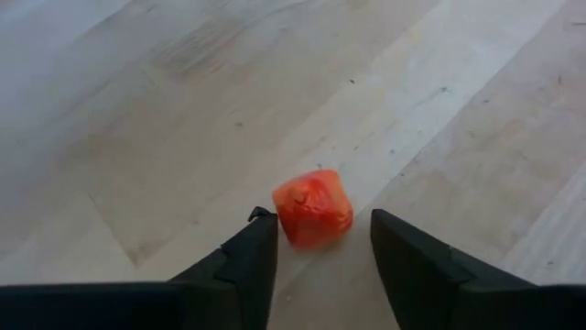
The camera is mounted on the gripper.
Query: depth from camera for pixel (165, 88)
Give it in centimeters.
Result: 15.7 centimeters.
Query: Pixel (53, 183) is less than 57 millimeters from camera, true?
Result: No.
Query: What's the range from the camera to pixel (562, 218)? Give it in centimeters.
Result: 11.2 centimeters.
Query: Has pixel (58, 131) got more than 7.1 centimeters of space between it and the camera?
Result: Yes.
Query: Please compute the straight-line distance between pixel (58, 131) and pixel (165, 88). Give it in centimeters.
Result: 5.9 centimeters.
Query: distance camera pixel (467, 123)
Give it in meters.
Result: 0.131 meters.
